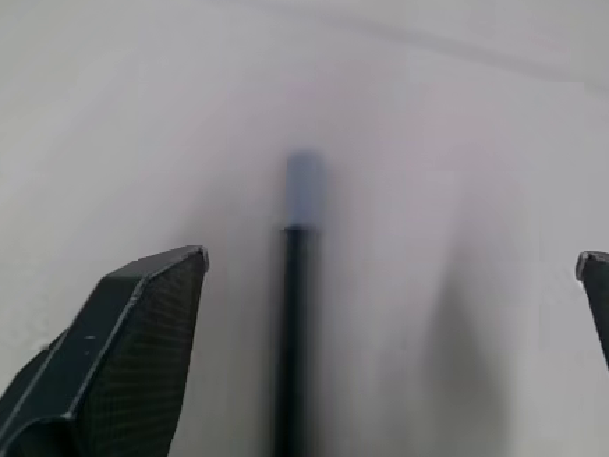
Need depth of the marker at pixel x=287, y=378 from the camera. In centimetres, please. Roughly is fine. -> about 12cm
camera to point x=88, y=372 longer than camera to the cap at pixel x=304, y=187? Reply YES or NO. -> NO
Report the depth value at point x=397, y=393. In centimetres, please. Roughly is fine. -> about 13cm
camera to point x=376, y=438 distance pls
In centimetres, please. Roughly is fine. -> about 12cm
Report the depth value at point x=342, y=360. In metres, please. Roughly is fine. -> about 0.13m
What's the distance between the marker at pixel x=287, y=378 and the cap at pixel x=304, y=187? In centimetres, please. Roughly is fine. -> about 6cm
